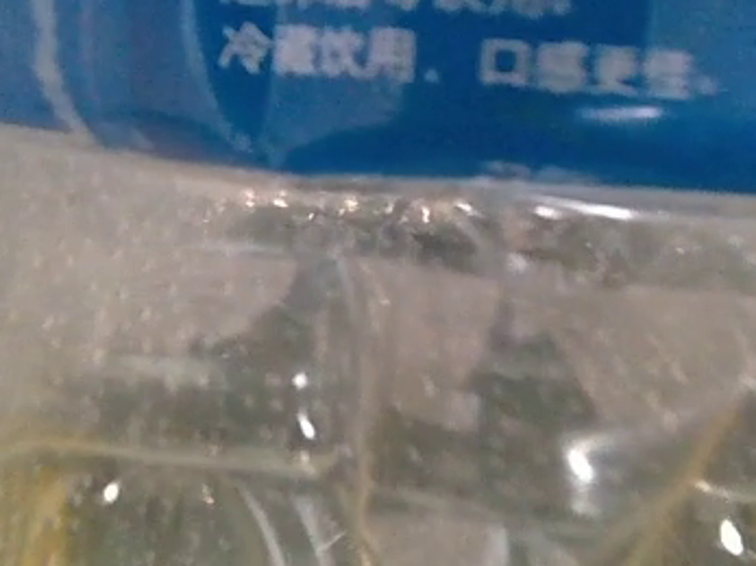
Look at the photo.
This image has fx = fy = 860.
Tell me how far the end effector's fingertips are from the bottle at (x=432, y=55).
Roughly 0.049m
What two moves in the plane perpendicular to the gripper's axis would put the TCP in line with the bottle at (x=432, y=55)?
Left by 0.002m, up by 0.049m
